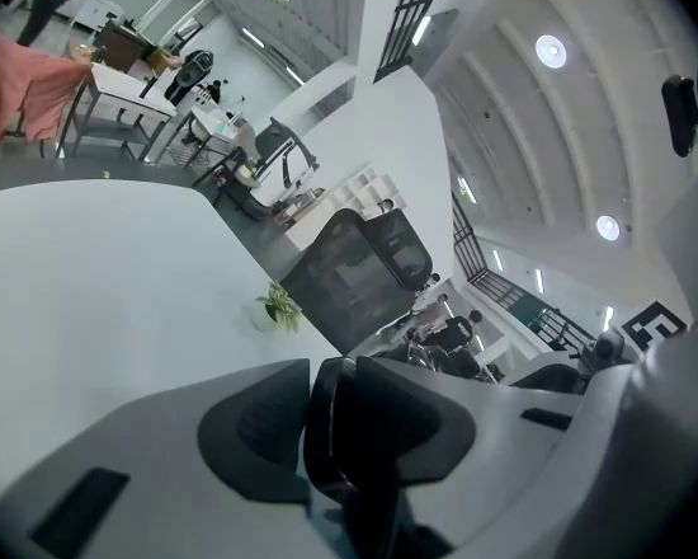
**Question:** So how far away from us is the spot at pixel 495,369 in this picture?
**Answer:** 134.1 in

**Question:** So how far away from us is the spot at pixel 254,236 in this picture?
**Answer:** 76.8 in

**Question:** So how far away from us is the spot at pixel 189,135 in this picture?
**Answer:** 73.5 in

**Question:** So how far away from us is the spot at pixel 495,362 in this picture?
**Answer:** 146.9 in

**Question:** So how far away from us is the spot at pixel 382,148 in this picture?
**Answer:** 110.5 in

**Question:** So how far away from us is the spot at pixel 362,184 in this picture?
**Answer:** 117.0 in

